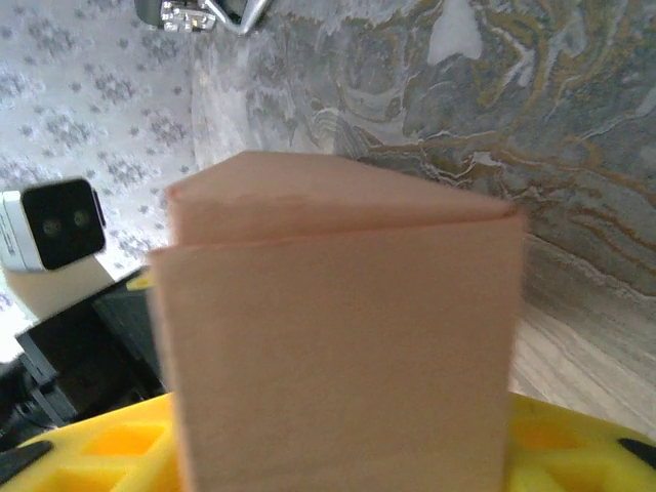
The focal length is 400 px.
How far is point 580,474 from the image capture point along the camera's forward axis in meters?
0.059

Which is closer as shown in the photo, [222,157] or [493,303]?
[493,303]

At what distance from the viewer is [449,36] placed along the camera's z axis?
0.369ft

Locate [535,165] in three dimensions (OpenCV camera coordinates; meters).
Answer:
(0.048, -0.019, 0.093)

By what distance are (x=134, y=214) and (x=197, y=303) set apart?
62.1cm

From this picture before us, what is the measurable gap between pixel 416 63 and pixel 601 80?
0.060 meters

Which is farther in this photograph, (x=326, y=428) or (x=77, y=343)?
(x=77, y=343)

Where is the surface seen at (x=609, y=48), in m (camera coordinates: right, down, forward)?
(0.054, -0.038, 0.076)

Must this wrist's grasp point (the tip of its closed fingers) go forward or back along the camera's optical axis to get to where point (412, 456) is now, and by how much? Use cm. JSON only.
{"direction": "back", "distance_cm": 3.6}

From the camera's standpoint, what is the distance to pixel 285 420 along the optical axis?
5.3 centimetres

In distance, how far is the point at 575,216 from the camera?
0.086 metres

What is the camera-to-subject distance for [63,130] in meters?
0.538

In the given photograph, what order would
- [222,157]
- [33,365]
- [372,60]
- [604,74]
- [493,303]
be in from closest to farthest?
[493,303] → [604,74] → [372,60] → [33,365] → [222,157]

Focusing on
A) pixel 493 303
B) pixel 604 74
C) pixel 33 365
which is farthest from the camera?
pixel 33 365

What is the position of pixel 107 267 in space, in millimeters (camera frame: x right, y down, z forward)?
(-336, 31, 601)

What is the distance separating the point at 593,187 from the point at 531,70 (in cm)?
3.1

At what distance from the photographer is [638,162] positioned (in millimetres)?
74

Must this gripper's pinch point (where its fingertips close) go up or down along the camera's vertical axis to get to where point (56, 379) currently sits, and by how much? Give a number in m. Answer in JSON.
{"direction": "down", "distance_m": 0.024}

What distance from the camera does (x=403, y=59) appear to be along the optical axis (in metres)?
0.132

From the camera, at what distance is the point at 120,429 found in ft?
0.233

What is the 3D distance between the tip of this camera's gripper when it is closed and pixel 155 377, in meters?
0.142

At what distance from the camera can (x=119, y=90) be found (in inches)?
21.82

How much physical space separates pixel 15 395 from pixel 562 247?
0.272 meters

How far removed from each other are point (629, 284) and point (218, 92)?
386 mm

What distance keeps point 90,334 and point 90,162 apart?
0.459 meters

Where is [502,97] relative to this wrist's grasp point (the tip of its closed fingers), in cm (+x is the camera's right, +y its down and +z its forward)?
(4.2, -7.2, 0.6)
